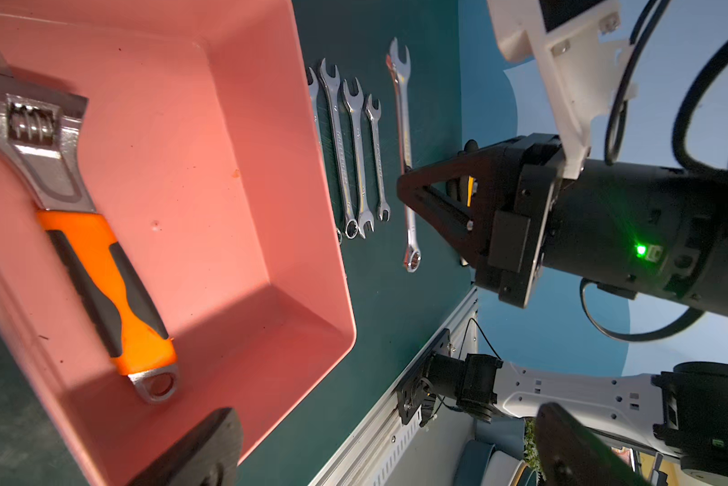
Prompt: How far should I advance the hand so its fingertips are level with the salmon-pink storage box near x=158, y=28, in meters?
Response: 0.150 m

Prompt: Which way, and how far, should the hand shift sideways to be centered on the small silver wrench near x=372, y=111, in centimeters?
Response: 2.3 cm left

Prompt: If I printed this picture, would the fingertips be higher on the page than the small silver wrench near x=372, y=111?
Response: no

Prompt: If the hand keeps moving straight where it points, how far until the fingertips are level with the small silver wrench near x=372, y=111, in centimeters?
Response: 33.0 cm

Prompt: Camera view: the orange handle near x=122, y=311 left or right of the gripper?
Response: left

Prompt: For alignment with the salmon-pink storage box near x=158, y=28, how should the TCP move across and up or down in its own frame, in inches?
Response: 5.5 in left, 4.1 in up

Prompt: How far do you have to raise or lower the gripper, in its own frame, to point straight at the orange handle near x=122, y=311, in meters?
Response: 0.030 m down

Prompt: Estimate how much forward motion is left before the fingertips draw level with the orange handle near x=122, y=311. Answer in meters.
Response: 0.069 m

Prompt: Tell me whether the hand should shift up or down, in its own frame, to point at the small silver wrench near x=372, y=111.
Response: up

